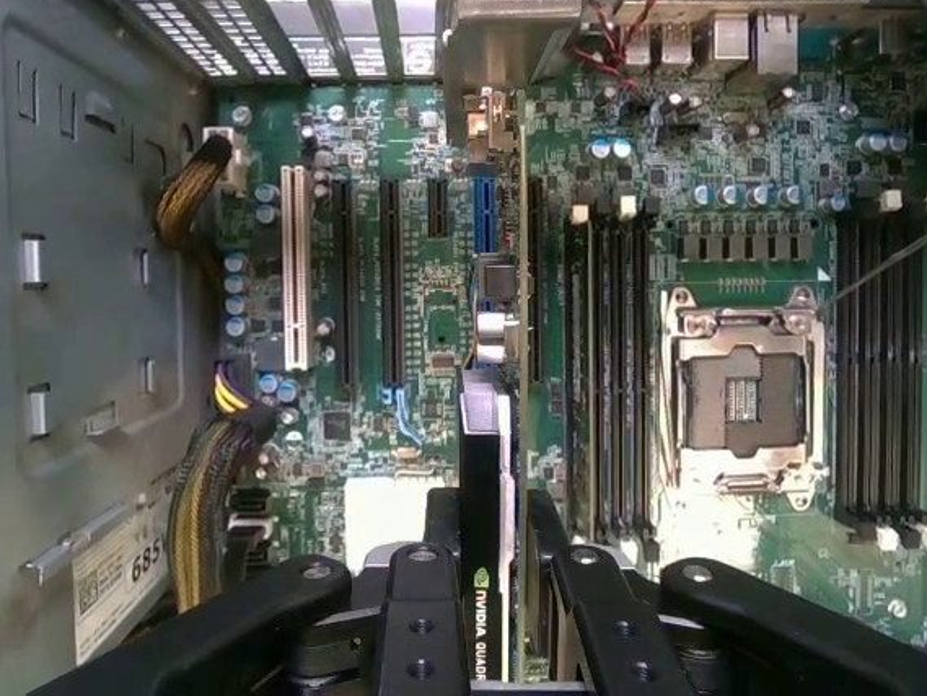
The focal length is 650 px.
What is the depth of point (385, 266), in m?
0.281
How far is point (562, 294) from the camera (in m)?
0.284
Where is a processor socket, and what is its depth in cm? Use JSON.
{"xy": [745, 370], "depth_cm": 28.7}
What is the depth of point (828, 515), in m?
0.291
